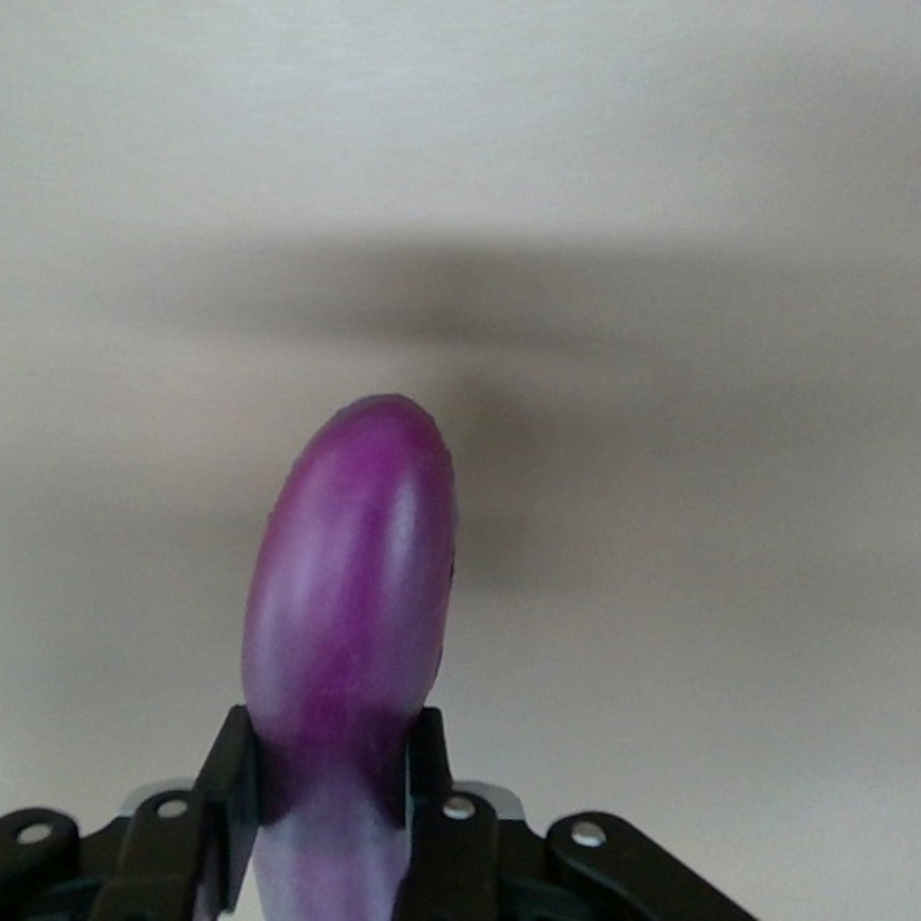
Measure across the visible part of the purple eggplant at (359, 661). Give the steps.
Actual span ≈ 3.9 cm
Endpoints: (244, 646), (436, 671)
Span in pixels = √((436 - 244)² + (671 - 646)²) = 194 px
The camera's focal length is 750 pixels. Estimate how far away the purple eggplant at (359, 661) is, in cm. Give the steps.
Depth = focal length × actual span / span in pixels = 750 × 3.9 / 194 = 15.1 cm
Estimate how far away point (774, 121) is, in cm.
21.0
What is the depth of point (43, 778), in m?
0.337
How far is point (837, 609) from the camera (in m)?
0.276
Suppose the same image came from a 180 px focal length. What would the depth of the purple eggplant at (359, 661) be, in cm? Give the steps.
Depth = focal length × actual span / span in pixels = 180 × 3.9 / 194 = 3.6 cm
